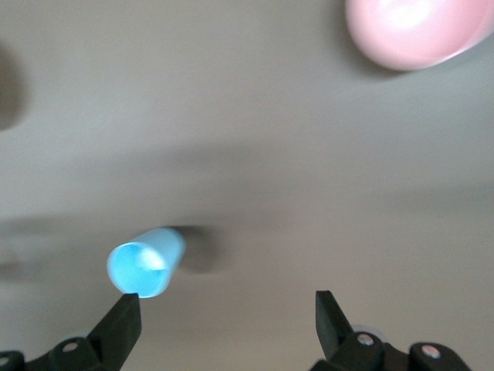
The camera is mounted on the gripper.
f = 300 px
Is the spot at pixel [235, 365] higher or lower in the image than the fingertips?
lower
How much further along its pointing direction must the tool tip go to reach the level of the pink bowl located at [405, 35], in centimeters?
19 centimeters
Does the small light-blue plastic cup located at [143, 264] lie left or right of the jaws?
left
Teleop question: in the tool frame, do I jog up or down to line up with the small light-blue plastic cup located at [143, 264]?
down
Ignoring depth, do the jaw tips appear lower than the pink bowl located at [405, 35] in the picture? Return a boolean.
true
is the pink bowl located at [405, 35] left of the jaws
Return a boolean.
false
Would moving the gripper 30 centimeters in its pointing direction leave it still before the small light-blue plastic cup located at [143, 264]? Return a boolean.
false
